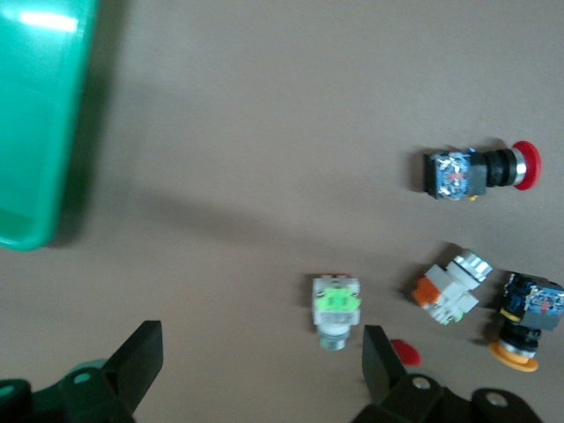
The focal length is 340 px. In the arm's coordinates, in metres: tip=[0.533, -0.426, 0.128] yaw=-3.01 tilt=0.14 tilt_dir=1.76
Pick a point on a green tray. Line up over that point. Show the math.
Green tray: at (46, 34)
Going straight down, the gripper lands at: (271, 249)
Error right in the picture ~ -0.163 m
Error up in the picture ~ 0.175 m
Picture right, in the arm's axes = (cos(yaw), sin(yaw)) = (cos(-3.01), sin(-3.01)) = (-0.991, -0.131)
Picture up, in the arm's axes = (-sin(yaw), cos(yaw)) = (0.131, -0.991)
Move = error right * picture right + error up * picture up = -0.163 * (-0.991, -0.131) + 0.175 * (0.131, -0.991) = (0.184, -0.152) m
Goal = tip + move = (0.533, -0.426) + (0.184, -0.152) = (0.717, -0.578) m
Length of the move = sqrt(0.184**2 + (-0.152)**2) = 0.239 m
Lined up to begin with (within 0.02 m)? 0.239 >= 0.02, so no
